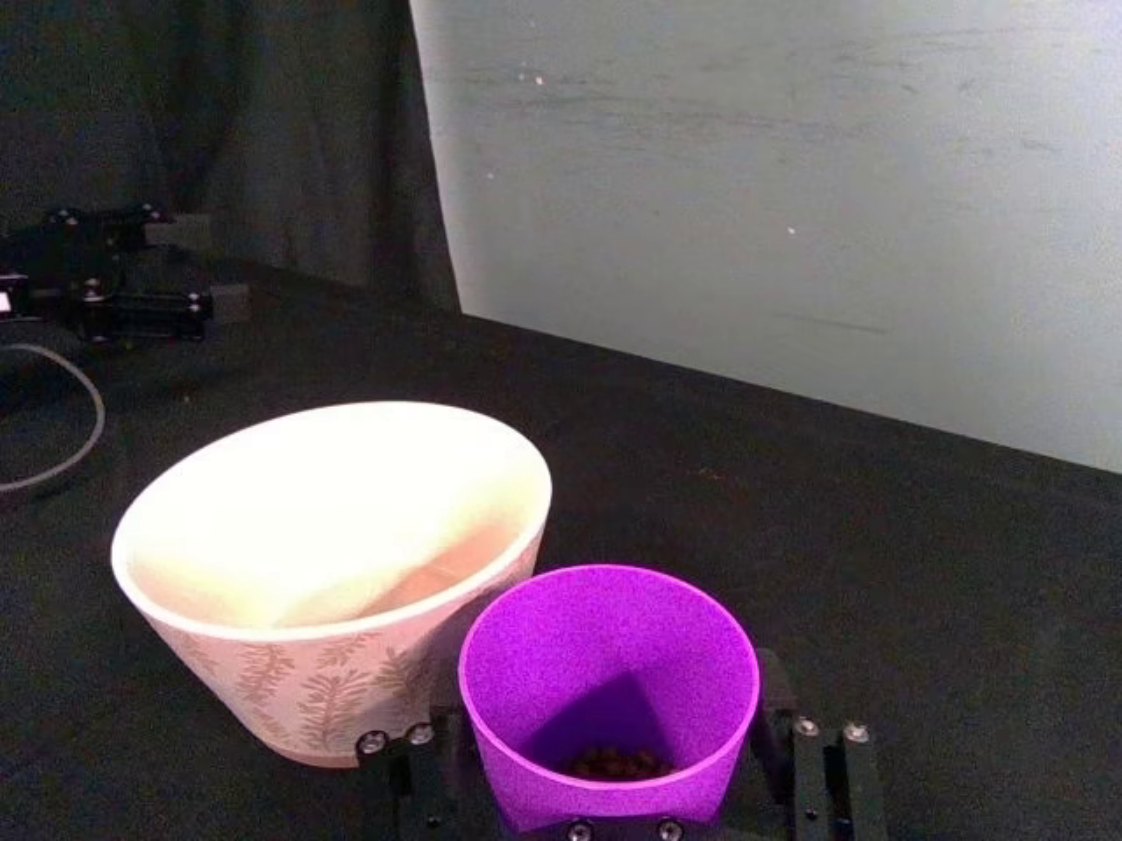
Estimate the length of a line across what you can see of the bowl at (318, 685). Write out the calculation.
Physical size ≈ 13.2 cm
Opposite edges: (205, 683), (480, 416)
Size in pixels = √((480 - 205)² + (683 - 416)²) = 383 px
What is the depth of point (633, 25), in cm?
71.7
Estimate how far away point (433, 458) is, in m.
0.282
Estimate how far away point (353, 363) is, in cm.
52.1
